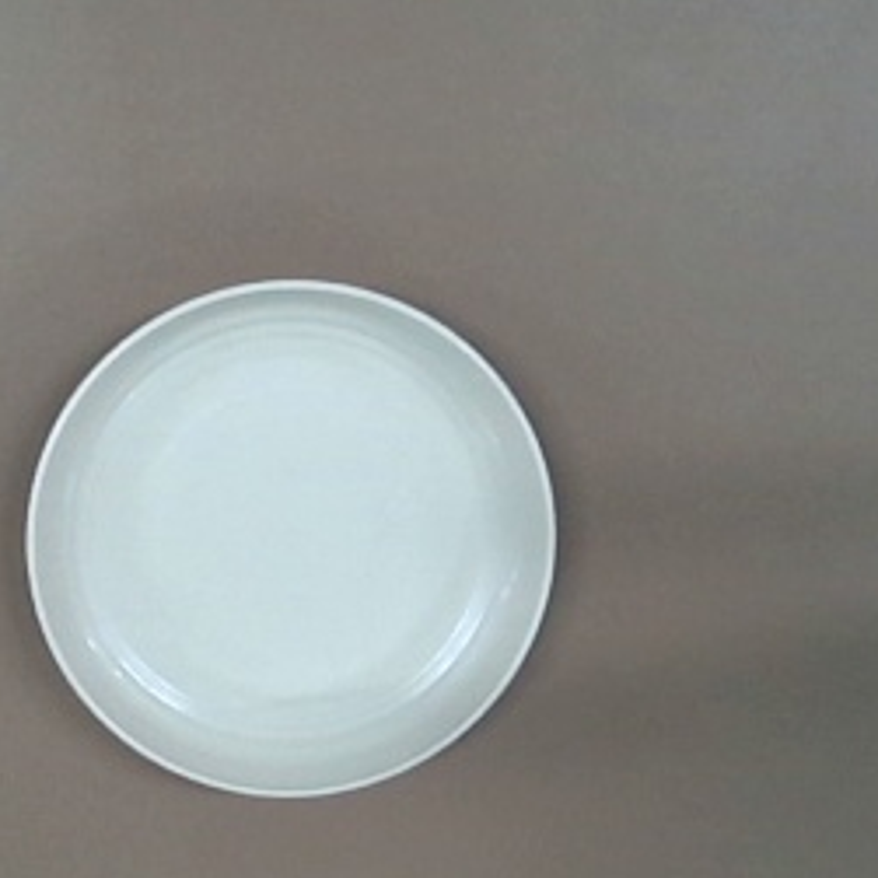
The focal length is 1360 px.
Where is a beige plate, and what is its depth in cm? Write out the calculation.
Location: (292, 536)
Edges: (26, 538), (554, 538)
Size in the image = 554 - 26 = 528 px
True size: about 19.9 cm
Depth = focal length * true size / size in the image = 1360 * 19.9 / 528 = 51.3 cm
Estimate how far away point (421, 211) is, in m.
0.51
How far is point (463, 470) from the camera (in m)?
0.52
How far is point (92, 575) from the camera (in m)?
0.53
